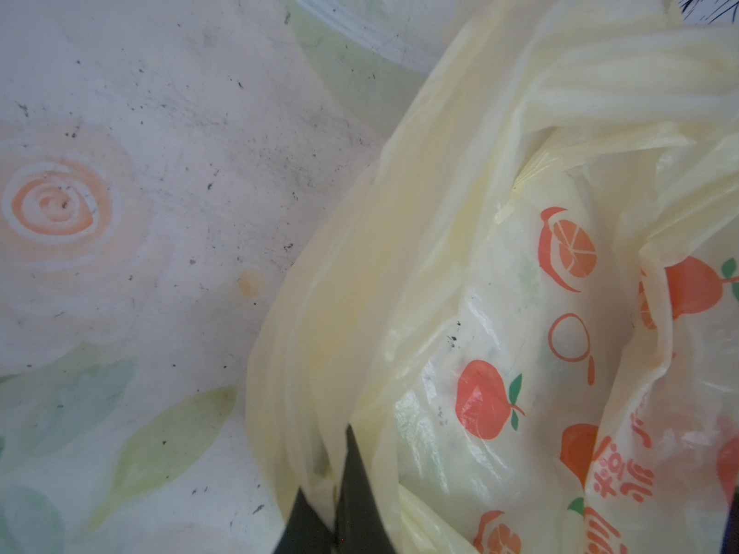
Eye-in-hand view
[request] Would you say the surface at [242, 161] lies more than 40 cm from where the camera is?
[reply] Nope.
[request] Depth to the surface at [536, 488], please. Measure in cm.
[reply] 21.4
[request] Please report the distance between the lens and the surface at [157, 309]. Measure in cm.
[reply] 12.7
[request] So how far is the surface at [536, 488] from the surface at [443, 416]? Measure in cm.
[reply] 8.2
